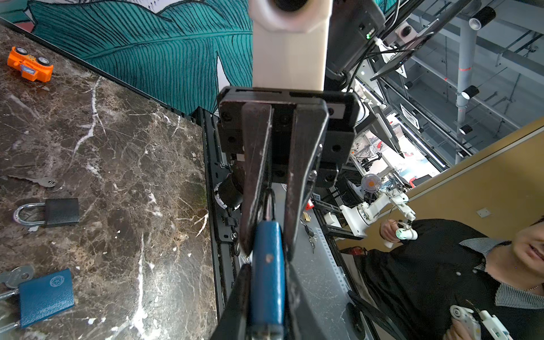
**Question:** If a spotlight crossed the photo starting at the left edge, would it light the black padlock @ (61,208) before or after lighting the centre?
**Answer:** before

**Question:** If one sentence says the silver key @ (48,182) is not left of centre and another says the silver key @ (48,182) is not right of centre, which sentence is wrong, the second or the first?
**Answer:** the first

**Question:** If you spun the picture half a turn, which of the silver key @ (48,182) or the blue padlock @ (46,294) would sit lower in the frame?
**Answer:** the silver key

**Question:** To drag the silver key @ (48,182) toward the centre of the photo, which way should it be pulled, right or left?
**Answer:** right

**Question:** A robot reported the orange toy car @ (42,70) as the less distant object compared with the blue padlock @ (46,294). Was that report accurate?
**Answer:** no

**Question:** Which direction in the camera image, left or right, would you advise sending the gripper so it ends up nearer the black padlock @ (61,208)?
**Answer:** left

